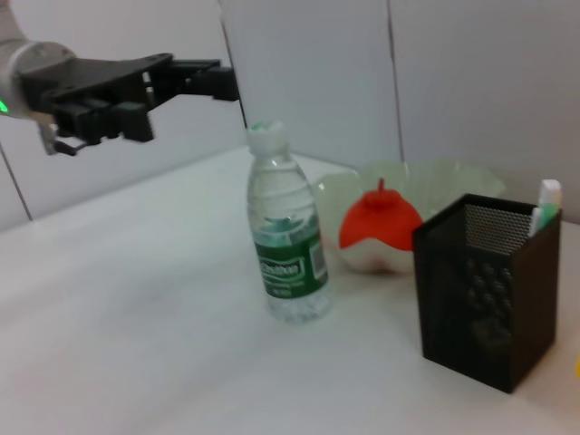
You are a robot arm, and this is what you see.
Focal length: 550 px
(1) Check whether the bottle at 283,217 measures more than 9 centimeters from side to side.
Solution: no
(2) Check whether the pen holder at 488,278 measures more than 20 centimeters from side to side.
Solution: no
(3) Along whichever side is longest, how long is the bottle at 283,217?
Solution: 17.8 centimeters
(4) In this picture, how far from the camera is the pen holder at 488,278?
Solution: 34.7 centimeters
